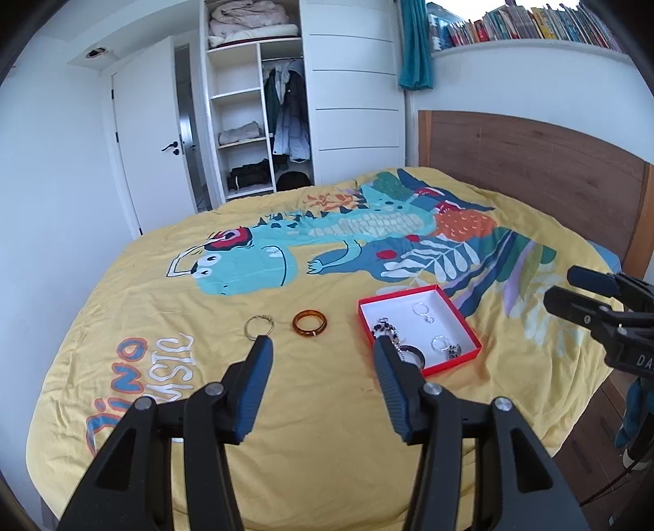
Query: Where along the depth axis is the bed at (204, 367), counting from the camera (cm)? Answer in JSON.
Result: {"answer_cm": 45}
Query: How far is the red box at (470, 333) located from the bed at (204, 367) (cm)? Answer in JSON.
Result: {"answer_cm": 55}
Query: need distance the door at (151, 142) to pixel (393, 331)
I need it in cm. Answer in JSON.
Result: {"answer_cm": 219}
Query: Looking at this photo, what's the depth of the red box at (470, 333) (cm)? Answer in JSON.
Result: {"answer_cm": 44}
Query: Compared with pixel (304, 159), is pixel (259, 278) farther from the camera? Answer in JSON.
Result: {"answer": false}
Query: For pixel (187, 413) and pixel (396, 106), which is farther from the camera? Answer in JSON.
Result: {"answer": "pixel (396, 106)"}
Query: the depth at pixel (345, 307) (cm)? Answer in JSON.
Result: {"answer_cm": 58}
